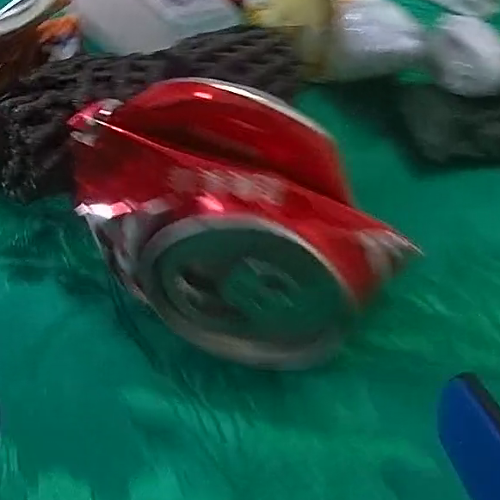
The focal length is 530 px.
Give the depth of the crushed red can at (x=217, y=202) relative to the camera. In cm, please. 11.9 cm
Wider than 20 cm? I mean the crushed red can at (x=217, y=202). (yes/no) no
